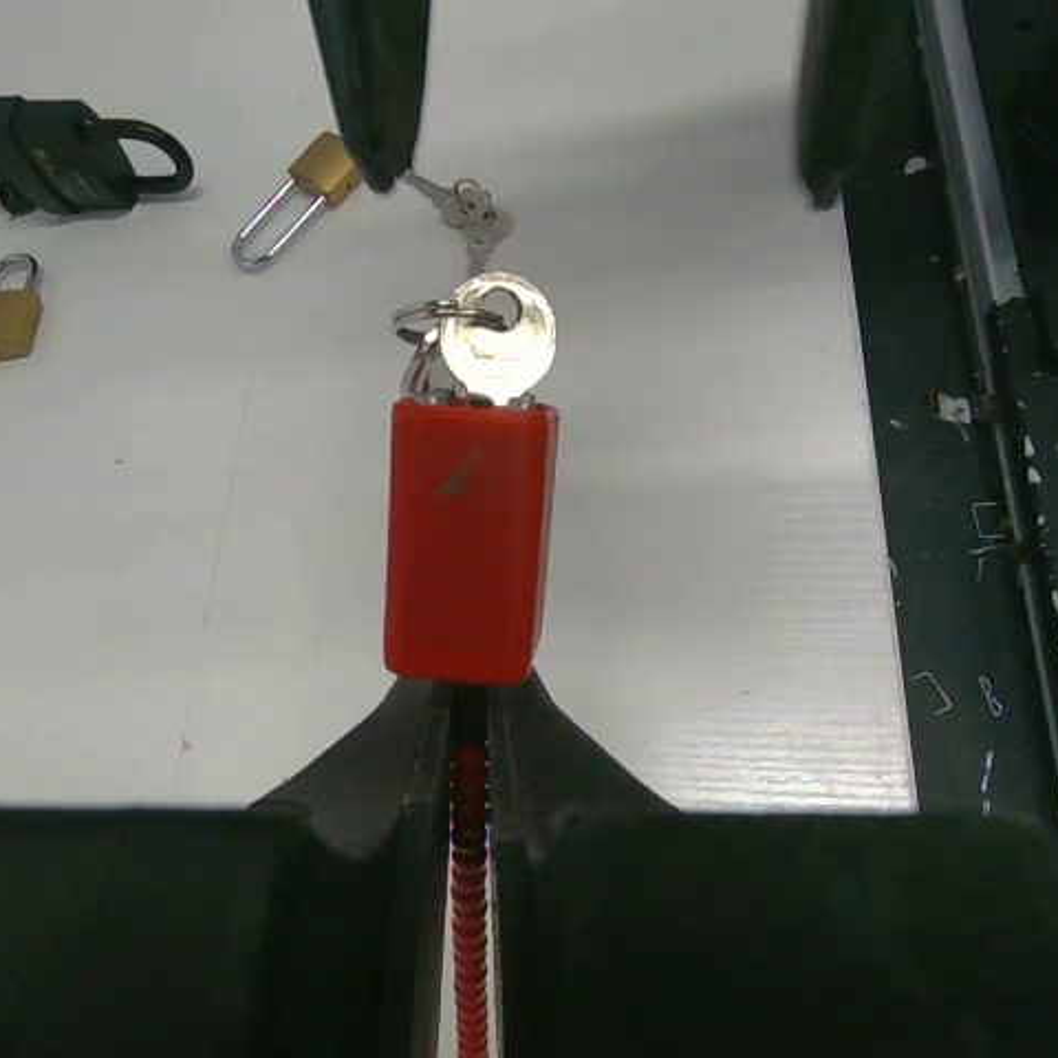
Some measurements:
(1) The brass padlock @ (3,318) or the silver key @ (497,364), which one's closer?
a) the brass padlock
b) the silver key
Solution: b)
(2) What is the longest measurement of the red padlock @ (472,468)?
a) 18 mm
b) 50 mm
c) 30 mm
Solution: c)
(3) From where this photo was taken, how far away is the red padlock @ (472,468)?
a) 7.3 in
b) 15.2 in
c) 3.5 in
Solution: c)
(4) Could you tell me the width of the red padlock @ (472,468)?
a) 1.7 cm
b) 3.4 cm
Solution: a)
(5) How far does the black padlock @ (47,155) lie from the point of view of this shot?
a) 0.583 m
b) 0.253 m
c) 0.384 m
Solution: c)
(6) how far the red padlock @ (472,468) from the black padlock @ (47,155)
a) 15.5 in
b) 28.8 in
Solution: a)
